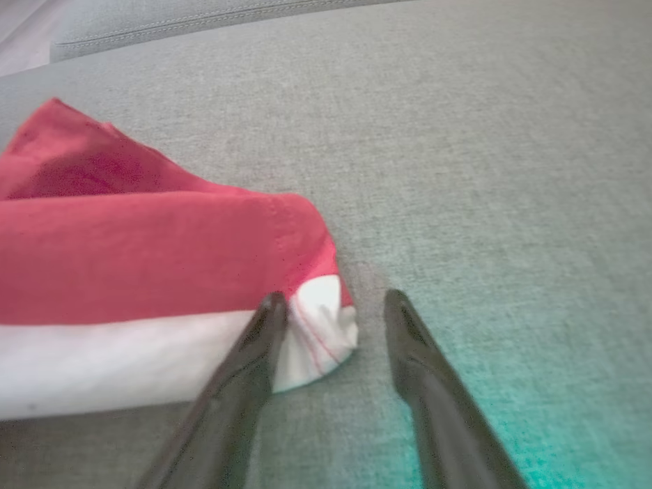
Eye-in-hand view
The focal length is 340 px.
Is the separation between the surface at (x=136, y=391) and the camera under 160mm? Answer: yes
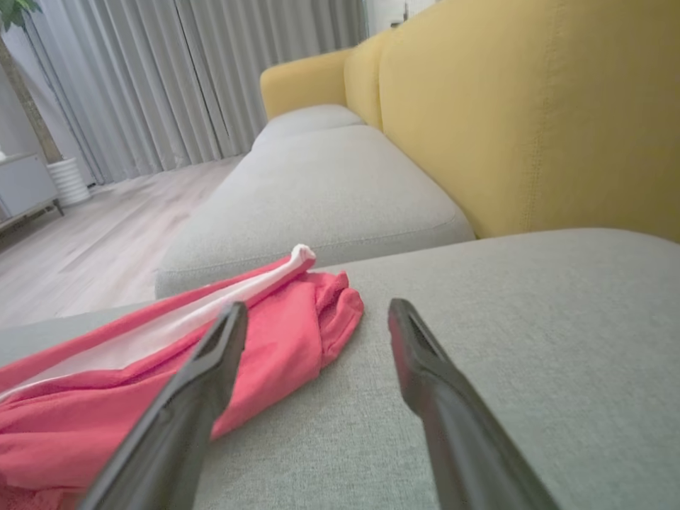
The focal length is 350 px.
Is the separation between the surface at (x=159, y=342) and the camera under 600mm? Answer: yes
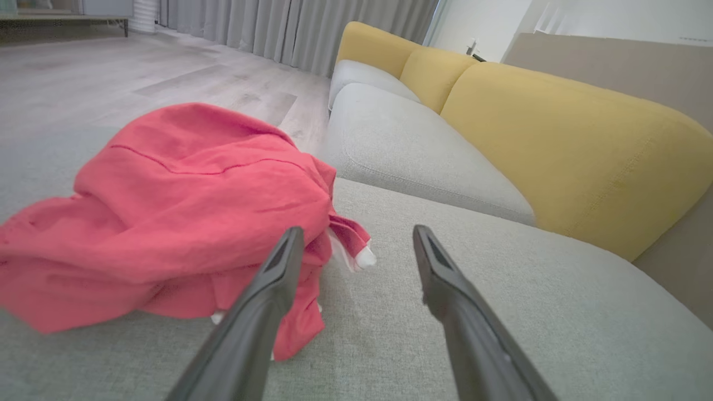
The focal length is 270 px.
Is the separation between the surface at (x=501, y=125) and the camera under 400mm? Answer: no
